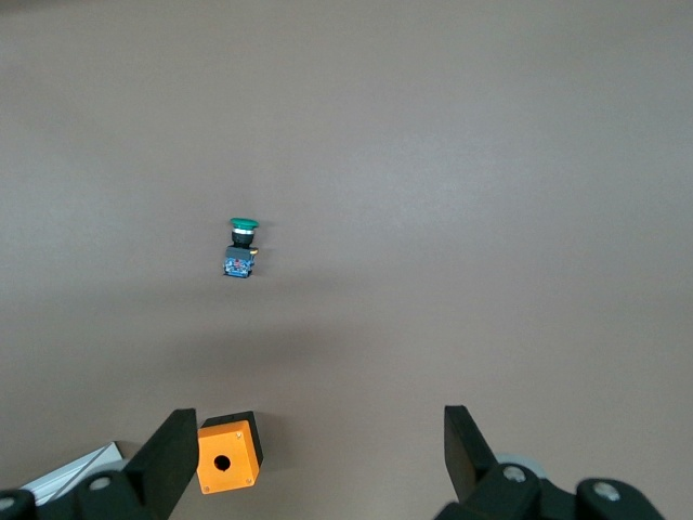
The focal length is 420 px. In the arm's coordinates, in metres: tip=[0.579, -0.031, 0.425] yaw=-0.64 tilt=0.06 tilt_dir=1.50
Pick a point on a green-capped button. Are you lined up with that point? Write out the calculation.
Green-capped button: at (242, 246)
Spot straight below the gripper: (348, 284)
Gap right in the image: about -0.143 m
Gap up in the image: about 0.055 m
Image right, in the arm's axes = (cos(yaw), sin(yaw)) = (cos(-0.64), sin(-0.64)) = (0.802, -0.597)
Image up, in the arm's axes = (-sin(yaw), cos(yaw)) = (0.597, 0.802)
Move = gap right * image right + gap up * image up = -0.143 * (0.802, -0.597) + 0.055 * (0.597, 0.802) = (-0.082, 0.129) m
New position = tip + move = (0.579, -0.031) + (-0.082, 0.129) = (0.497, 0.098) m
Distance to move = sqrt((-0.082)^2 + 0.129^2) = 0.153 m
Lined up (within 0.02 m)? 0.153 >= 0.02, so no
